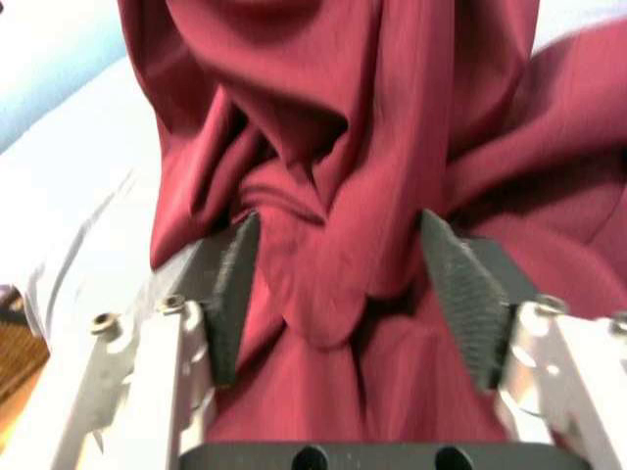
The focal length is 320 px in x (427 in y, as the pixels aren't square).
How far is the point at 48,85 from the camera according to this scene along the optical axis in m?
0.86

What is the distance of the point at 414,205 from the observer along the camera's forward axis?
0.466ft

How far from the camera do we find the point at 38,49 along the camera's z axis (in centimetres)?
85.7

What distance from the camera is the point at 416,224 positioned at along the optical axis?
0.484 feet
